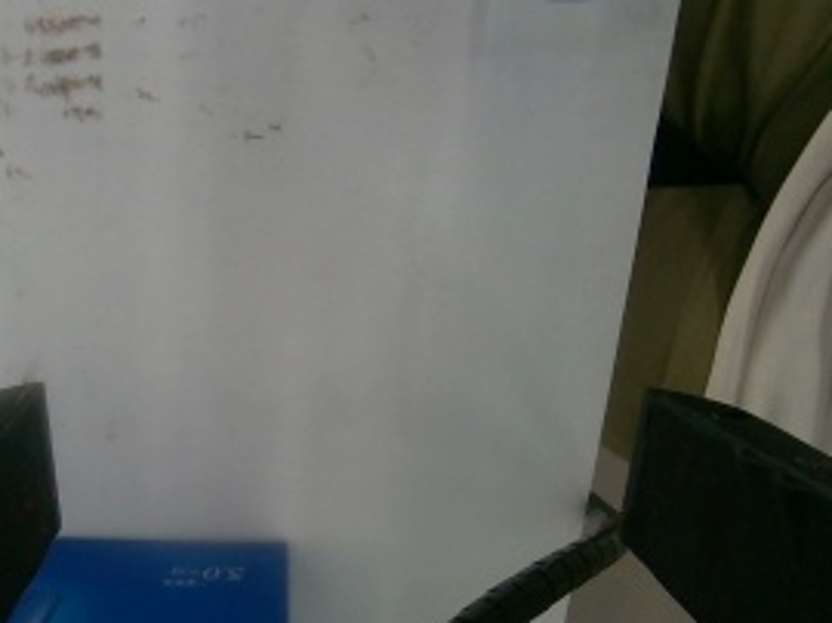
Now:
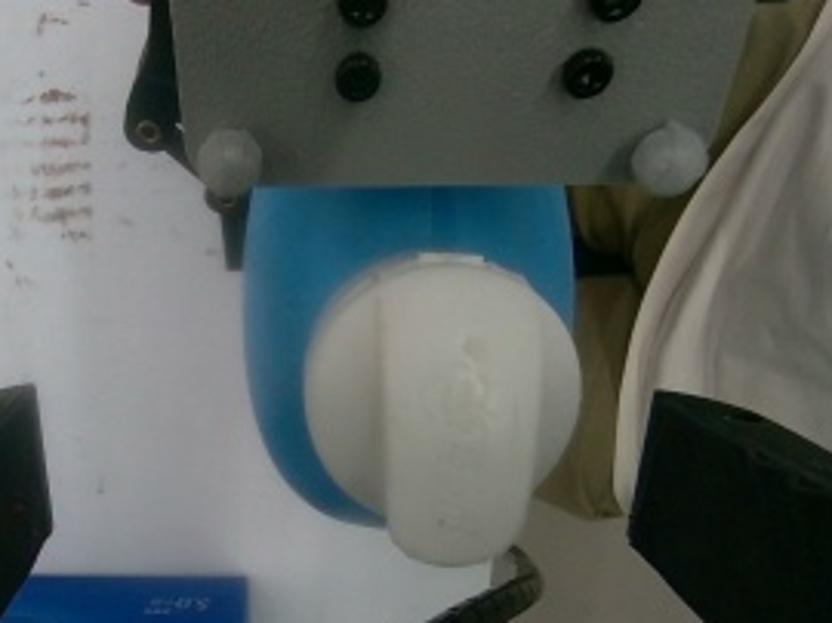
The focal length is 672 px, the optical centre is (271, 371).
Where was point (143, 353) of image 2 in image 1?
[164, 265]
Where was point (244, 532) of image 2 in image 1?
[284, 488]
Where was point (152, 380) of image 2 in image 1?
[175, 300]
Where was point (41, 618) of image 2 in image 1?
[39, 589]
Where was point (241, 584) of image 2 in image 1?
[281, 551]
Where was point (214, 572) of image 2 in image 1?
[247, 536]
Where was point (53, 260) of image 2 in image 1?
[53, 145]
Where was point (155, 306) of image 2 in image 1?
[180, 206]
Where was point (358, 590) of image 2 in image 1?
[419, 560]
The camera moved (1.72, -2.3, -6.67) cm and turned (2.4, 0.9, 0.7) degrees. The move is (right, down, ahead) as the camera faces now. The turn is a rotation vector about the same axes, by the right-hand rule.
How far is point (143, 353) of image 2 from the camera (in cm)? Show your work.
Same point in image 1: (164, 265)
Lens distortion: small
With the camera's turn undone = (164, 265) rotated by (-2.4, -0.9, -0.7) degrees = (153, 295)
Disparity in y = 295 − 353 = -58 px
Pixels from centre = 295 − 371 = -76 px
Depth = (focal length × move down − pixels from centre × move ahead) / disparity = (672 × (-2.3) − (-76) × (-6.67)) / (-58) = (-1545.6 − 506.92) / (-58) = -2052.52 / (-58) = 35.4 cm
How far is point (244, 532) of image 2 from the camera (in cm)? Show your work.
Same point in image 1: (284, 488)
Lens distortion: small
With the camera's turn undone = (284, 488) rotated by (-2.4, -0.9, -0.7) degrees = (275, 517)
Disparity in x = 275 − 244 = 31 px
Pixels from centre = 275 − 271 = 4 px
Depth = (focal length × move right − pixels from centre × move ahead) / disparity = (672 × 1.72 − 4 × (-6.67)) / 31 = (1155.84 − (-26.68)) / 31 = 1182.52 / 31 = 38.1 cm
